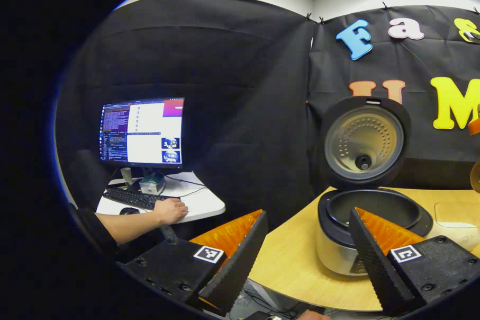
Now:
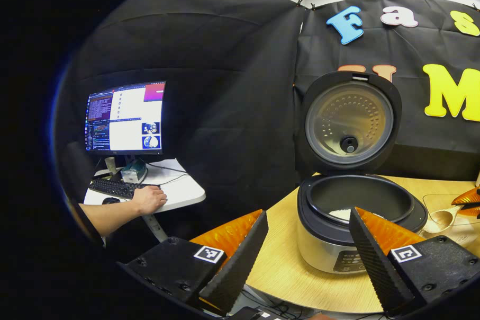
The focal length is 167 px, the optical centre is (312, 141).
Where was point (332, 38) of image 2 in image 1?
[342, 53]
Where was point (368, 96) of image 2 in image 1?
[380, 118]
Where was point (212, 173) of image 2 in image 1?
[230, 187]
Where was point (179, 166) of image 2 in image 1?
[197, 179]
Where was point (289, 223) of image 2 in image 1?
[308, 233]
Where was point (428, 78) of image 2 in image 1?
[436, 91]
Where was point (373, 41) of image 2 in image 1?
[382, 56]
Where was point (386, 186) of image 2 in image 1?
[396, 198]
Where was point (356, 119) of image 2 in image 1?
[370, 139]
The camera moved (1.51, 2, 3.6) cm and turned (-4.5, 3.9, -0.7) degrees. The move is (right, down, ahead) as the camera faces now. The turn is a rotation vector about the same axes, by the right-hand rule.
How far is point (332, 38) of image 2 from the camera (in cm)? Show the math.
Match in image 1: (342, 53)
Lens distortion: too large to triangulate
Depth by eye: about 85.8 cm
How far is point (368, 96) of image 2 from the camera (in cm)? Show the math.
Match in image 1: (380, 118)
Lens distortion: too large to triangulate
Depth by eye: about 31.0 cm
